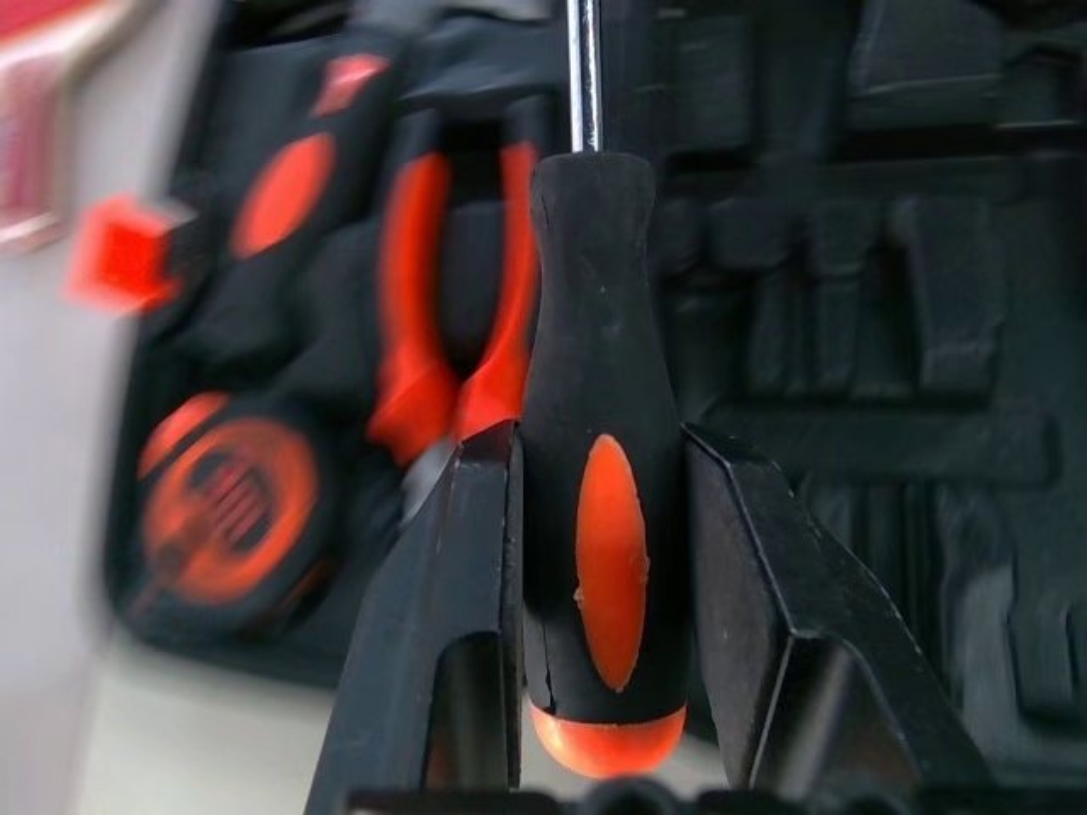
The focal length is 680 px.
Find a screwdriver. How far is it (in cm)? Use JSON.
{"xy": [602, 491], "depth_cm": 8.6}
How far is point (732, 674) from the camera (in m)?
0.07
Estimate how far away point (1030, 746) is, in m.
0.13
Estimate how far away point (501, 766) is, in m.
0.07
